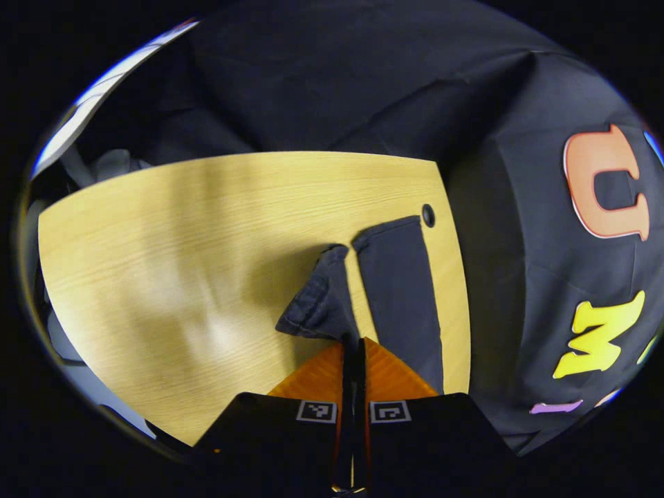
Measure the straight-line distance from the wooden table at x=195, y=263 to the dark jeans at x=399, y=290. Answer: 288 mm.
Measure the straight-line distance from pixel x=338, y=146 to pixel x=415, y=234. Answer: 503 mm.
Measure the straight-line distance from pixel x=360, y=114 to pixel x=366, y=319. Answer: 620 mm.
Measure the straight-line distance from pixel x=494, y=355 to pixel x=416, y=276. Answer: 492 mm.
